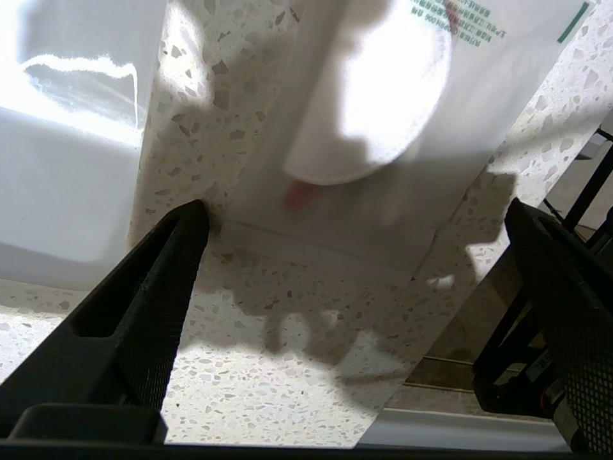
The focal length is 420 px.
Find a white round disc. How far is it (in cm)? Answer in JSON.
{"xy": [374, 96], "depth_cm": 11.3}
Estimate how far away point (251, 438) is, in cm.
20.8
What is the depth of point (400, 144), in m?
0.122
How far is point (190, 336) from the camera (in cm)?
15.9
